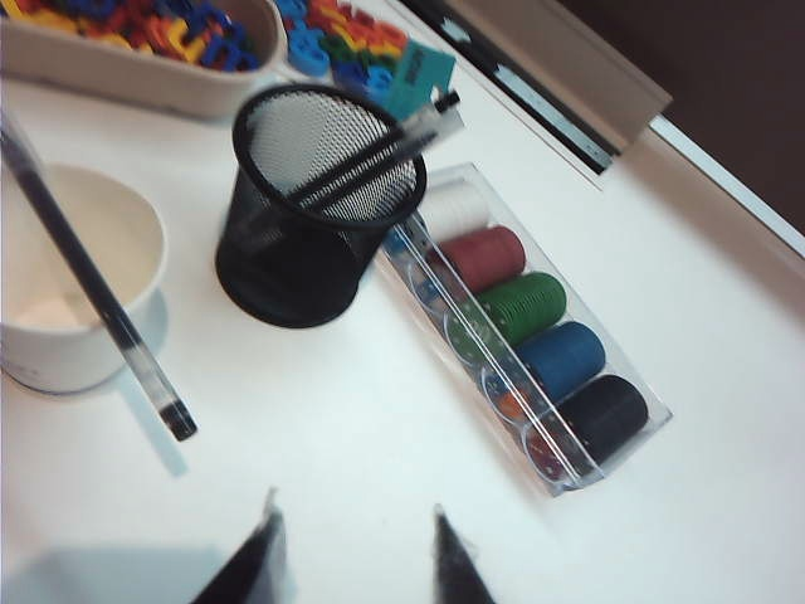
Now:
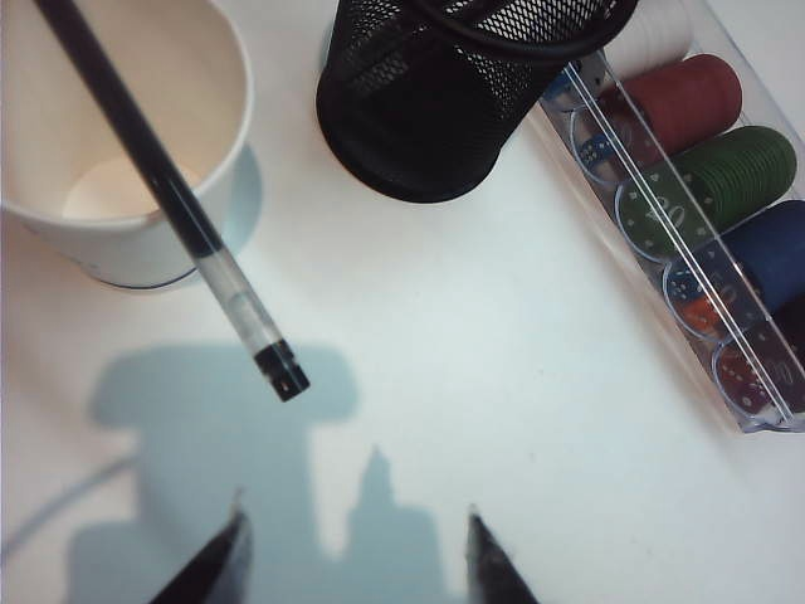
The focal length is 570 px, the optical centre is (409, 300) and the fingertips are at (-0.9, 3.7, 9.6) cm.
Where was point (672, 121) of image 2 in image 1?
[474, 269]
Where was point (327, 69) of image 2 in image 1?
[224, 237]
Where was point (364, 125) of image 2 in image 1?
[252, 273]
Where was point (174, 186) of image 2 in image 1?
[110, 303]
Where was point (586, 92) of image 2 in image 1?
[415, 250]
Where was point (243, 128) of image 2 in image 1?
[159, 274]
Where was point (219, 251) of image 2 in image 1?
[138, 345]
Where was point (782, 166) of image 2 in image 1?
[555, 298]
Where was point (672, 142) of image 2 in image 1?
[476, 284]
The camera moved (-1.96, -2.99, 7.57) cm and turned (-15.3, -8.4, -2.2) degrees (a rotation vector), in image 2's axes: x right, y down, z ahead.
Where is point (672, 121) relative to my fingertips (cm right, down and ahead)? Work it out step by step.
Match in image 1: (474, 269)
Lens distortion: small
Without the rotation = (474, 269) rotated by (15.3, 8.4, 2.2) degrees = (571, 111)
Disparity in x = 571 − 672 = -101 px
Pixels from centre = 571 − 409 = 162 px
Depth = (focal length × move right − pixels from centre × move ahead) ÷ disparity = (570 × (-1.96) − 162 × 7.57) ÷ (-101) = (-1117.2 − 1226.34) ÷ (-101) = -2343.54 ÷ (-101) = 23.2 cm
Right of the camera ≈ 10.6 cm
Down from the camera ≈ -7.2 cm
Offset = (right, down, depth) − fingertips = (10.6, -7.2, 23.2) − (-0.9, 3.7, 9.6) = (11.5, -10.9, 13.6) cm
Is that point where the fingertips would close? no
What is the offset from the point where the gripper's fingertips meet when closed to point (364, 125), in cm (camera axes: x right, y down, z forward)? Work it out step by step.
Match in image 1: (252, 273)
Lens distortion: small
Without the rotation = (252, 273) rotated by (15.3, 8.4, 2.2) degrees = (338, 113)
Disparity in x = 338 − 364 = -26 px
Pixels from centre = 338 − 409 = -71 px
Depth = (focal length × move right − pixels from centre × move ahead) ÷ disparity = (570 × (-1.96) − (-71) × 7.57) ÷ (-26) = (-1117.2 − (-537.47)) ÷ (-26) = -579.73 ÷ (-26) = 22.3 cm
Right of the camera = (x − centre x) × depth ÷ focal length = (364 − 409) × 22.3 ÷ 570 = -1.8 cm
Down from the camera = (y − centre y) × depth ÷ focal length = (125 − 300) × 22.3 ÷ 570 = -6.8 cm
Offset = (right, down, depth) − fingertips = (-1.8, -6.8, 22.3) − (-0.9, 3.7, 9.6) = (-0.9, -10.5, 12.7) cm
Is that point where the fingertips would close? no
